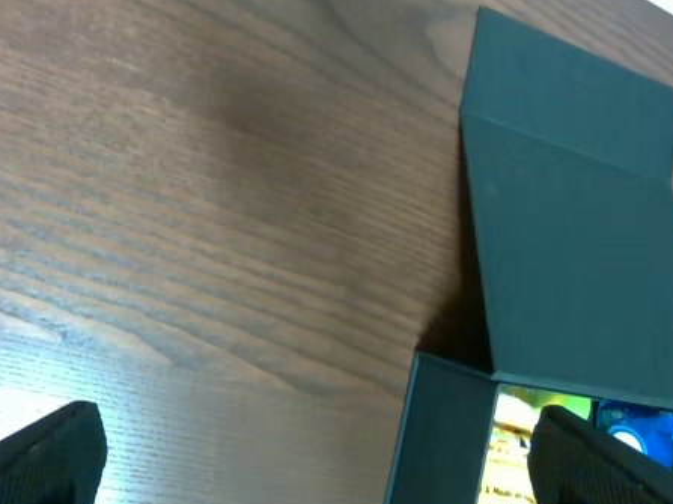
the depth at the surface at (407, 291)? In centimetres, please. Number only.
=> 32.4
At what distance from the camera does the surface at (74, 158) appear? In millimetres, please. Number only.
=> 255
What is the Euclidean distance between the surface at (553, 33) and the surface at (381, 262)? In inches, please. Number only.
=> 8.5
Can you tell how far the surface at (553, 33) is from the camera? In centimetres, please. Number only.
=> 36.5
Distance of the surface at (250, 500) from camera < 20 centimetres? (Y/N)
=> N
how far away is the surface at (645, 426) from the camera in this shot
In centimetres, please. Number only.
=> 34.1
